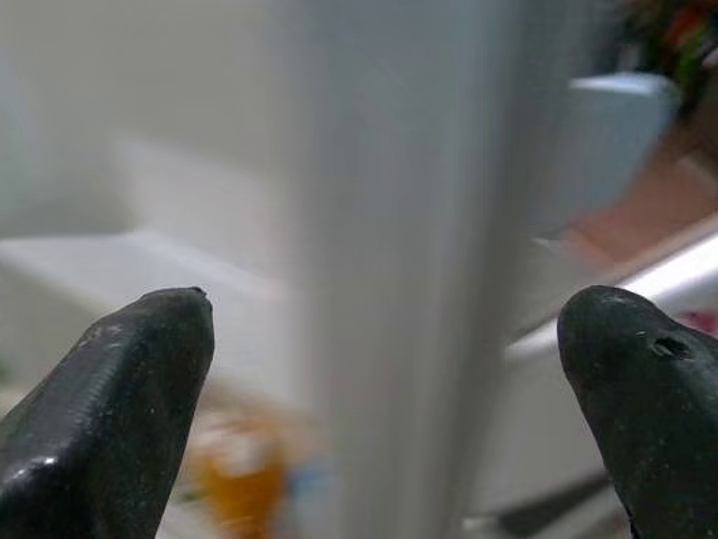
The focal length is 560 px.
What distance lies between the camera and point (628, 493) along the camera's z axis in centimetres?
8.2

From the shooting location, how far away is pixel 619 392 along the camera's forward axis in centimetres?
8.2

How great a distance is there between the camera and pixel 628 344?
0.080 metres

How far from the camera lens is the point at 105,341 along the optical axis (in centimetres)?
7.3

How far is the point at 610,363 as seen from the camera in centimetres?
8.5

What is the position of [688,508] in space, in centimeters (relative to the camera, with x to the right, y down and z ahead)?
(4.1, 3.0, 6.8)

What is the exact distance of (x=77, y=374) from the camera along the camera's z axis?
67 millimetres

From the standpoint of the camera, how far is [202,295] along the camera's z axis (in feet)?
0.331

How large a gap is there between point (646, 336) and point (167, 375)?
0.068m

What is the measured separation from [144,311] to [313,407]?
0.218 m

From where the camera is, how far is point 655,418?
7.3 cm

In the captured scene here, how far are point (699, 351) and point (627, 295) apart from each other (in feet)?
0.080

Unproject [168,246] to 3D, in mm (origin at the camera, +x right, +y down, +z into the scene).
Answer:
(-132, -16, 388)

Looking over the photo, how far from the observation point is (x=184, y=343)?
0.086 m

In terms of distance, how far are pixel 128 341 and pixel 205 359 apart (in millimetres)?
27

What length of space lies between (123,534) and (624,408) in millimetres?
70

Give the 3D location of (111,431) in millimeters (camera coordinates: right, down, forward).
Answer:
(-28, 18, 62)
